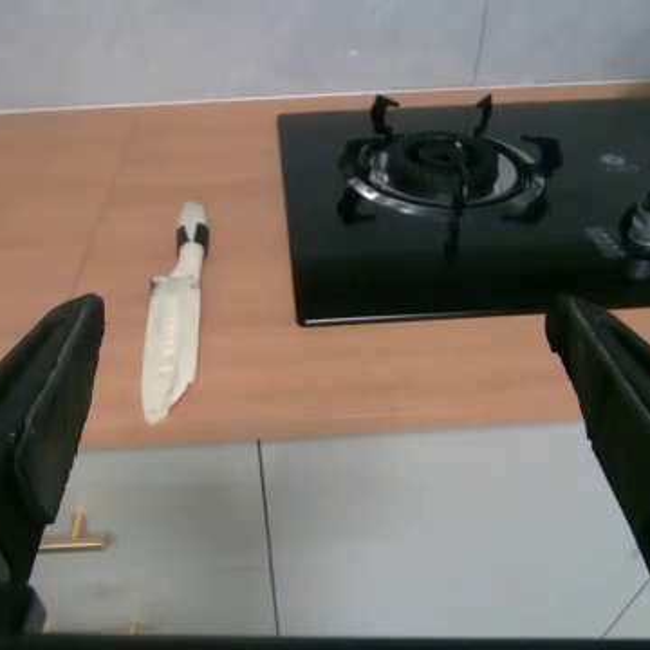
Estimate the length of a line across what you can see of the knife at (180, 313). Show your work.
True span ≈ 3.8 cm
Edges: (149, 310), (199, 315)
Span in pixels = √((199 - 149)² + (315 - 310)²) = 50 px
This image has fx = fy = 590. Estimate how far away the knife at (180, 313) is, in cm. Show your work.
Depth = focal length · true span / span in pixels = 590 · 3.8 / 50 = 44.8 cm
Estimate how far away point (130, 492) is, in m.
0.419
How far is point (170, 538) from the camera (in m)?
0.475
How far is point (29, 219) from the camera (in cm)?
54.4
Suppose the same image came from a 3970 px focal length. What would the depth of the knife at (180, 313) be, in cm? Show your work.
Depth = focal length · true span / span in pixels = 3970 · 3.8 / 50 = 301.7 cm
